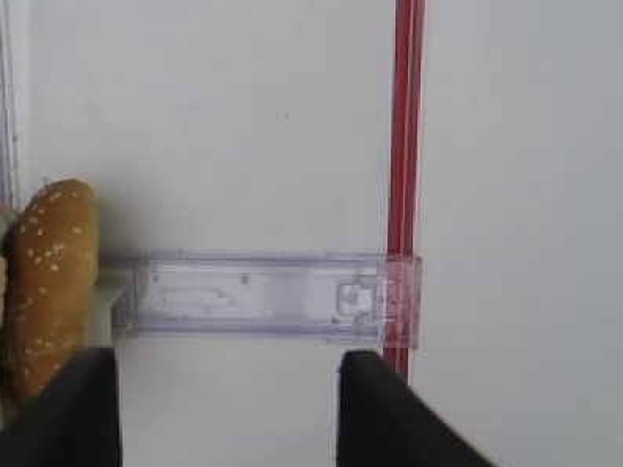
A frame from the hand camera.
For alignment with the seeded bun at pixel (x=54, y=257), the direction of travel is left.
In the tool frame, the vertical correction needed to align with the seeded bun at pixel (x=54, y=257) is 0.031 m down.
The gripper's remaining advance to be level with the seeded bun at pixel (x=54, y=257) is 0.118 m.
